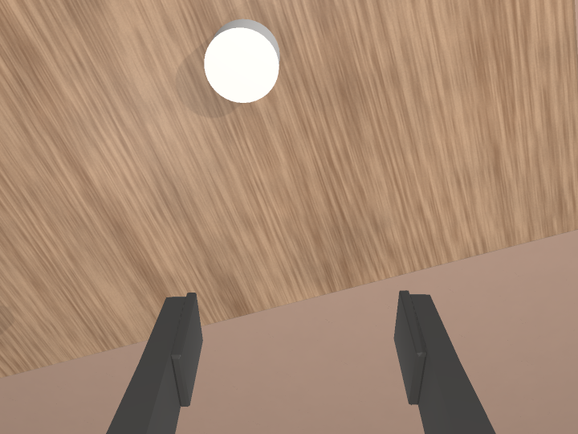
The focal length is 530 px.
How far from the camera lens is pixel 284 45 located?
0.283m

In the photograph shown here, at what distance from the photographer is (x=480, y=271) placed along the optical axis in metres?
1.313

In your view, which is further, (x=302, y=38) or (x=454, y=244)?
(x=454, y=244)

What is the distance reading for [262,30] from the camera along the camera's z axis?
0.875ft

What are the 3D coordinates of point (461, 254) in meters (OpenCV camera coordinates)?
(0.116, 0.025, 0.352)

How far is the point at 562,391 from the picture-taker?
1534mm

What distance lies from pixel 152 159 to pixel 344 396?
137.8 cm

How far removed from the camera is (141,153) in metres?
0.316

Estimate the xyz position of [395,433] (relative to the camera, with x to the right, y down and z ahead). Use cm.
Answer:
(33.0, 67.2, 163.5)

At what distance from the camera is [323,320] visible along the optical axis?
55.10 inches

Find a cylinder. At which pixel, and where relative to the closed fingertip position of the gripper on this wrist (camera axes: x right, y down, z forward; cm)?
[242,61], offset (-2.5, -9.7, 16.7)

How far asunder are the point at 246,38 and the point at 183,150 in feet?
0.278

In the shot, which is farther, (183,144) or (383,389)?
(383,389)

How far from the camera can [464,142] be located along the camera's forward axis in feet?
1.020

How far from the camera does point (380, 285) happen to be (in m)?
1.339

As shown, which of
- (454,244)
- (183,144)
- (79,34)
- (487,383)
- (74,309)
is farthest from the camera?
(487,383)

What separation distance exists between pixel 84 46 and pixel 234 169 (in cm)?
10.7

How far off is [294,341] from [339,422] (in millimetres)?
360
